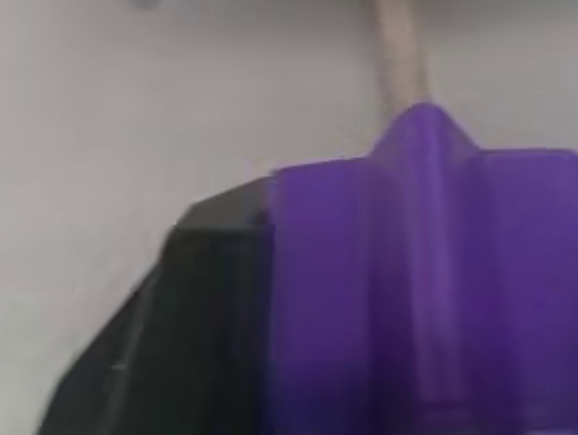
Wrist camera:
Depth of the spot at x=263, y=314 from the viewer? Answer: 7.4 centimetres
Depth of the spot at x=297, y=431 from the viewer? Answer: 7.3 centimetres
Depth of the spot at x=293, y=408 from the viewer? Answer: 7.3 centimetres
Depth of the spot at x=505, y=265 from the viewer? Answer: 7.3 centimetres
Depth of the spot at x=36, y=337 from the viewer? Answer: 9.9 centimetres
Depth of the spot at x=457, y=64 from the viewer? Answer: 10.6 centimetres
